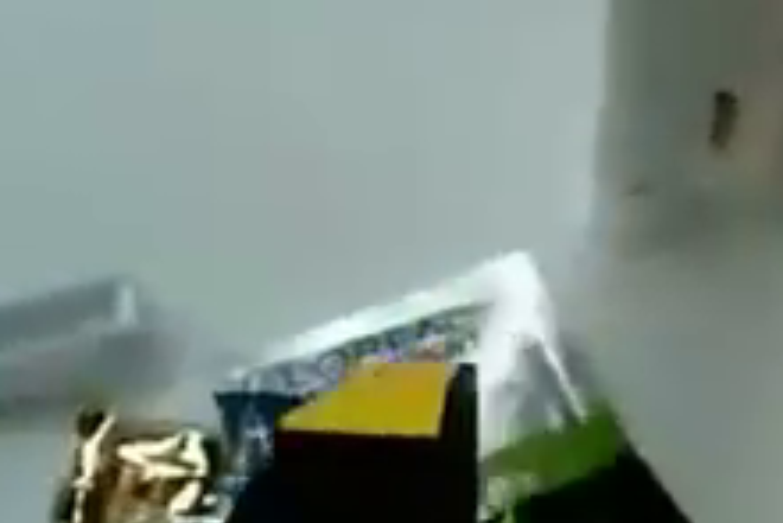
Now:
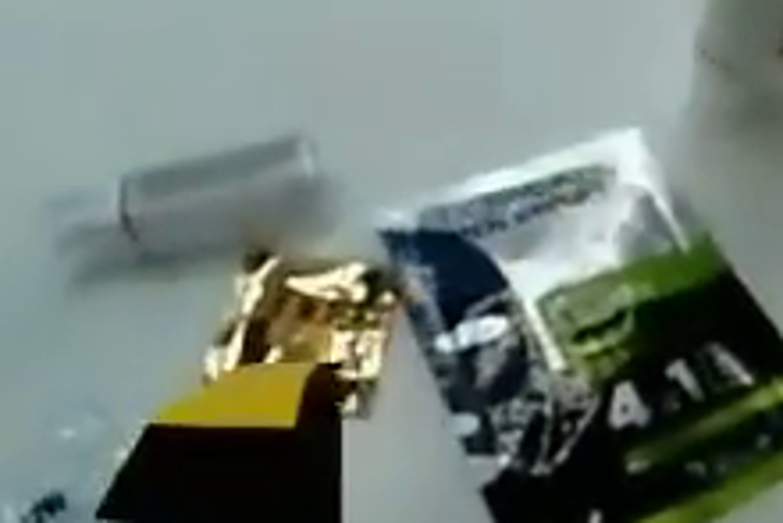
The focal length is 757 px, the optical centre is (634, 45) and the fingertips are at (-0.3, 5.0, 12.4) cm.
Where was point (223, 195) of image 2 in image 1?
[49, 349]
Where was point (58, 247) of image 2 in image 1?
out of view
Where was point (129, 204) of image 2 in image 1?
out of view
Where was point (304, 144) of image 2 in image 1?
[129, 290]
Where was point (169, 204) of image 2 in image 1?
out of view
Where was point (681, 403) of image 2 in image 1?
out of view
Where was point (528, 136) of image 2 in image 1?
[401, 269]
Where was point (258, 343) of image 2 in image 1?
[95, 522]
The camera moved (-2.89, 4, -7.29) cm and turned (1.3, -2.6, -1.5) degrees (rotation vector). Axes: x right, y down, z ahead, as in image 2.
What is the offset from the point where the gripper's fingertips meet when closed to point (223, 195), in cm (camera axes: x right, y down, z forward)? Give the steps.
In image 1: (49, 349)
Lens distortion: too large to triangulate
Depth ≈ 24.7 cm
Right of the camera ≈ -15.3 cm
Down from the camera ≈ 5.6 cm
From the fingertips = (right, down, depth) - fingertips = (-15.3, 5.6, 24.7) - (-0.3, 5.0, 12.4) = (-15.0, 0.6, 12.3) cm
If I closed now, would that point be between the fingertips? no
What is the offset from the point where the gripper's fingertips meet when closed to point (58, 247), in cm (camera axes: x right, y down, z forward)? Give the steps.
In image 1: out of view, so can't triangulate
Depth ≈ 24.0 cm
Right of the camera ≈ -24.1 cm
Down from the camera ≈ 8.4 cm
From the fingertips = (right, down, depth) - fingertips = (-24.1, 8.4, 24.0) - (-0.3, 5.0, 12.4) = (-23.8, 3.4, 11.6) cm
If I closed now, would that point be between the fingertips? no
